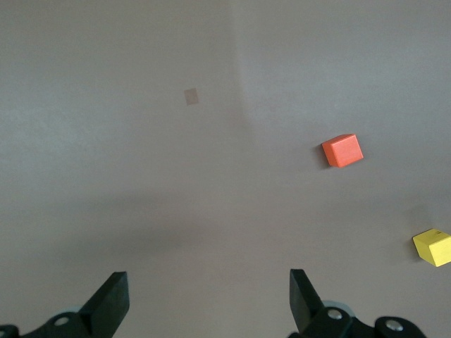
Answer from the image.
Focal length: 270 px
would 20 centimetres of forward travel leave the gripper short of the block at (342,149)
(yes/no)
yes
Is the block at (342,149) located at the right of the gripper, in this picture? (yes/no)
yes
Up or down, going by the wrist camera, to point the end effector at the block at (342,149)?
up
